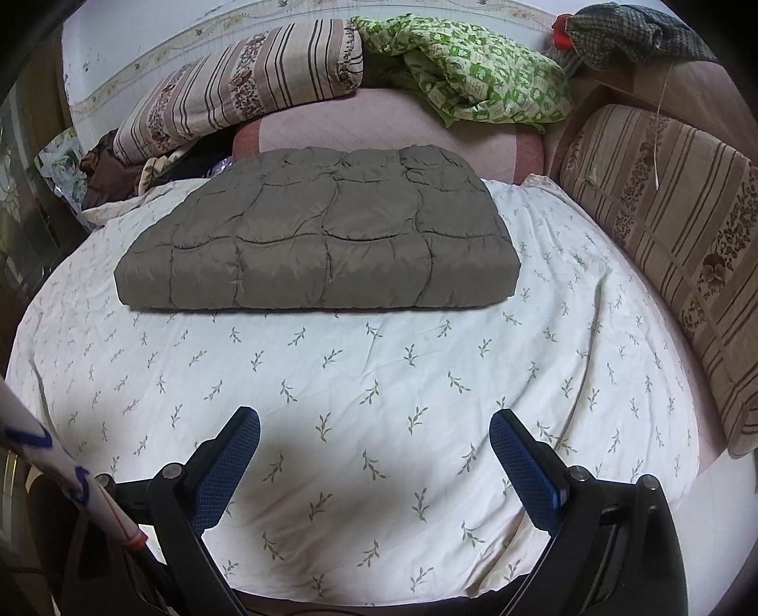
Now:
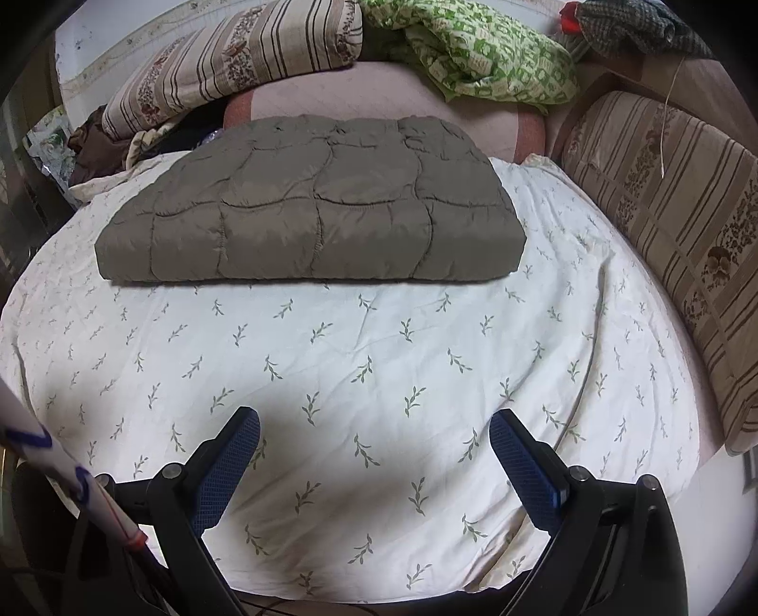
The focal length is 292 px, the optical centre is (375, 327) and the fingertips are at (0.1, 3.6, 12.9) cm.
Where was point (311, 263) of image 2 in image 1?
[322, 295]
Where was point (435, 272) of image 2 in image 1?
[436, 300]
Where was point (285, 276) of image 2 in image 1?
[298, 306]
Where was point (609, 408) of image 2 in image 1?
[601, 422]
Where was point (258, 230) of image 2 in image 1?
[272, 264]
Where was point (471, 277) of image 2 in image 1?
[470, 304]
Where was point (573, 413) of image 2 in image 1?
[566, 428]
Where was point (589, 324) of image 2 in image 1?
[583, 342]
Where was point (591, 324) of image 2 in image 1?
[585, 342]
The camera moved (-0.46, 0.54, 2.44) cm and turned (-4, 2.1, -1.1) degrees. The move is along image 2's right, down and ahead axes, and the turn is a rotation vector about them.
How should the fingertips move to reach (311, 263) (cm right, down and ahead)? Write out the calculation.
Match in image 1: (322, 295)
Lens distortion: too large to triangulate
Depth ≈ 26.6 cm
Right of the camera ≈ -6.0 cm
Down from the camera ≈ -6.0 cm
Offset = (right, down, depth) - fingertips = (-6.0, -6.0, 26.6) - (0.1, 3.6, 12.9) = (-6.1, -9.6, 13.7) cm
Would the fingertips close on that exact spot? no
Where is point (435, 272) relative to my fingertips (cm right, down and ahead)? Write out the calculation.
Match in image 1: (436, 300)
Lens distortion: small
With the camera's turn undone = (436, 300) rotated by (4, -2.1, 1.1) degrees = (426, 281)
Disparity in x = 426 - 435 = -9 px, too small to triangulate
Depth ≈ 27.4 cm
Right of the camera ≈ 5.7 cm
Down from the camera ≈ -5.3 cm
Offset = (right, down, depth) - fingertips = (5.7, -5.3, 27.4) - (0.1, 3.6, 12.9) = (5.6, -8.9, 14.5) cm
Would the fingertips close on that exact spot? no
